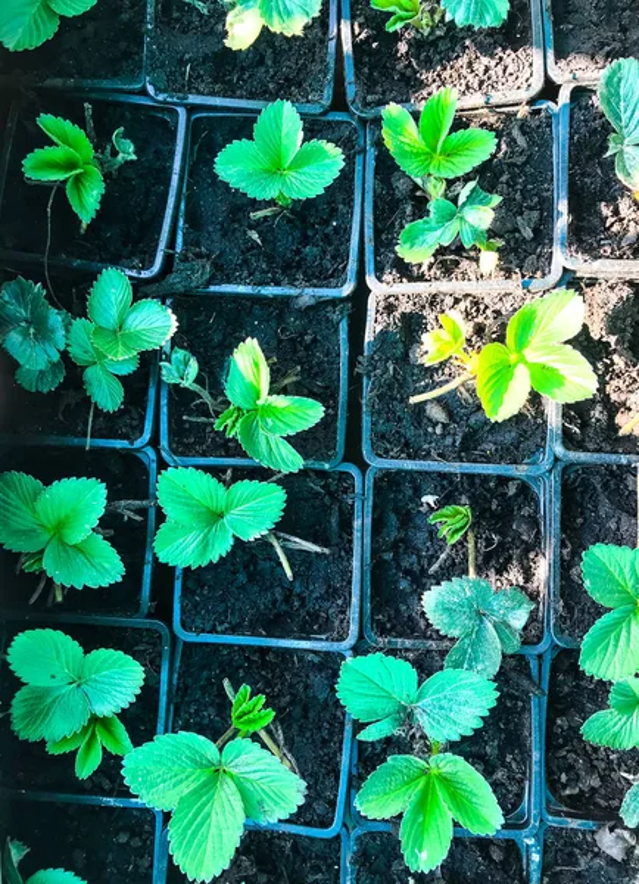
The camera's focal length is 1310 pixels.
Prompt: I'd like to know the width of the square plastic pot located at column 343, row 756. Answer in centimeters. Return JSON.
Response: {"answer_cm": 9.7}

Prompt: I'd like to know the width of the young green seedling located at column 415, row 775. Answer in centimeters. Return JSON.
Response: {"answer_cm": 7.2}

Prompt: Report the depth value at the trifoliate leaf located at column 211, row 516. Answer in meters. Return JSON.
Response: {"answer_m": 0.622}

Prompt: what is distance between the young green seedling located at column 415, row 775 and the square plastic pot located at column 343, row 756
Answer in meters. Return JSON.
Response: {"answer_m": 0.058}

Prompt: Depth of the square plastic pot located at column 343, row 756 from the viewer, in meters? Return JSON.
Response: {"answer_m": 0.650}

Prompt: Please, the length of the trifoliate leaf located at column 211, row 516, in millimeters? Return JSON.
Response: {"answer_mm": 63}

